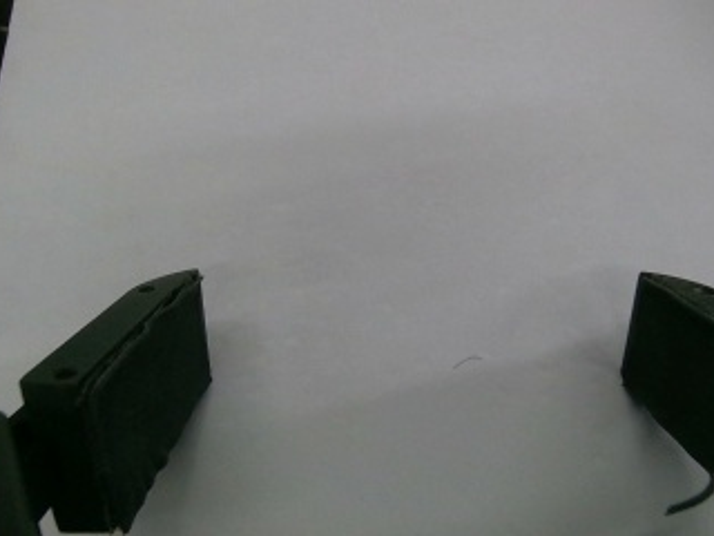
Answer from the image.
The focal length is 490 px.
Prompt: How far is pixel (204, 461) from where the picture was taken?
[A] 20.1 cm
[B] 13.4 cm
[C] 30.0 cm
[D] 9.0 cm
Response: [D]

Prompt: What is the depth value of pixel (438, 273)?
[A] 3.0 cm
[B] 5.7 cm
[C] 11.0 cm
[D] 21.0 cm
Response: [C]

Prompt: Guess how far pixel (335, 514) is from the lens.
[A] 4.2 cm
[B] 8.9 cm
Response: [B]

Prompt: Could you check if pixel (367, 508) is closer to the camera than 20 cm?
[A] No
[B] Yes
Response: [B]

